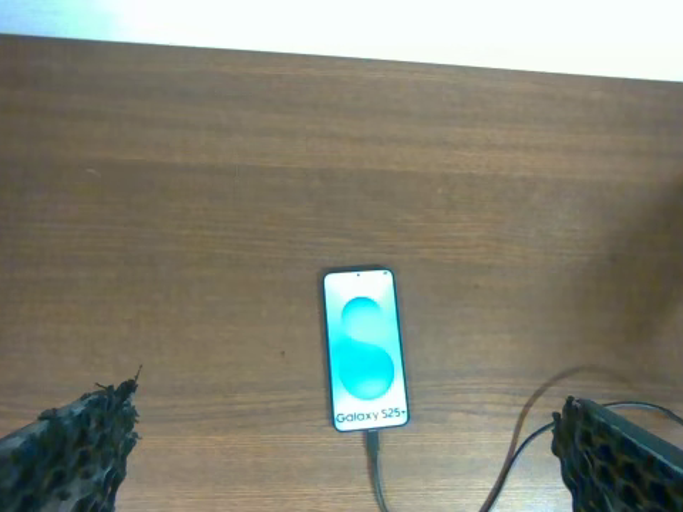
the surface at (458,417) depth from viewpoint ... 46.8 centimetres
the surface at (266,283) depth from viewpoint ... 48.4 centimetres
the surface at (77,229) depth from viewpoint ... 47.9 centimetres
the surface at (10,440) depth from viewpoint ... 7.1 centimetres
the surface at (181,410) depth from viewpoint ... 44.5 centimetres
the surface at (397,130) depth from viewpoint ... 54.6 centimetres
